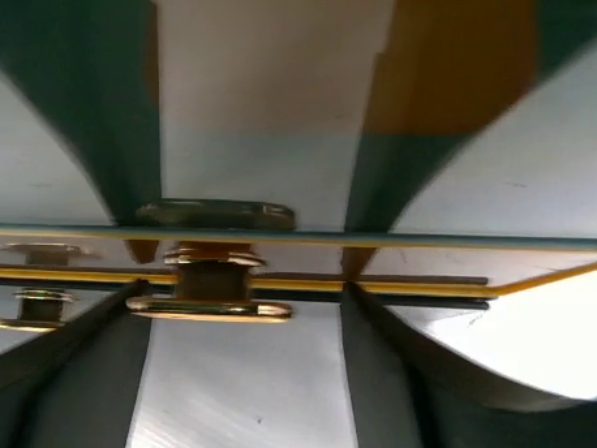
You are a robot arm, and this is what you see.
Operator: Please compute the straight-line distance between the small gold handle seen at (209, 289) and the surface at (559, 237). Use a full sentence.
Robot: distance from the small gold handle seen at (209, 289) to the surface at (559, 237) is roughly 7.1 cm
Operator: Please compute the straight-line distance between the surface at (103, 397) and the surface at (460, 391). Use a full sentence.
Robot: distance from the surface at (103, 397) to the surface at (460, 391) is roughly 6.9 cm
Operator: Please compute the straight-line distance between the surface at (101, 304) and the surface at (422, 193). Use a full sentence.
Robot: distance from the surface at (101, 304) to the surface at (422, 193) is roughly 8.1 cm
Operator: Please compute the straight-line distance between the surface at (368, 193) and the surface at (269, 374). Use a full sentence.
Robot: distance from the surface at (368, 193) to the surface at (269, 374) is roughly 17.6 cm
